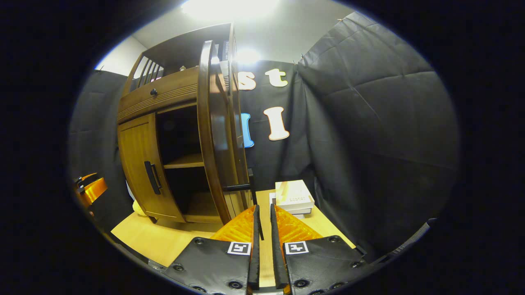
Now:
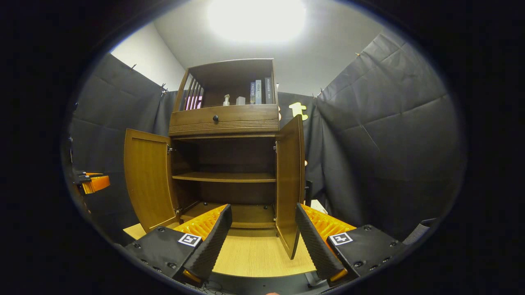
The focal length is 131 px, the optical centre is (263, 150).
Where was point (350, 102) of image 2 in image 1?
[336, 64]
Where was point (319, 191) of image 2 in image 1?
[306, 167]
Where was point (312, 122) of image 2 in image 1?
[294, 89]
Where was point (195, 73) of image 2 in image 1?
[150, 54]
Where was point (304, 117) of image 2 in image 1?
[282, 83]
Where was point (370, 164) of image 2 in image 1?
[367, 136]
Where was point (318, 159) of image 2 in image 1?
[302, 130]
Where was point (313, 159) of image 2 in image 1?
[297, 130]
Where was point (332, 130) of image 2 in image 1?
[317, 96]
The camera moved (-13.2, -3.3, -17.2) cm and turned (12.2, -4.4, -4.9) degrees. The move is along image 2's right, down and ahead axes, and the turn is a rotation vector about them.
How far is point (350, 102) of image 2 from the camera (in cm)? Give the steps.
Match in image 1: (336, 64)
Lens distortion: too large to triangulate
Depth: about 77.6 cm
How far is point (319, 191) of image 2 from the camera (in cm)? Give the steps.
Match in image 1: (306, 167)
Lens distortion: too large to triangulate
Depth: about 121.5 cm
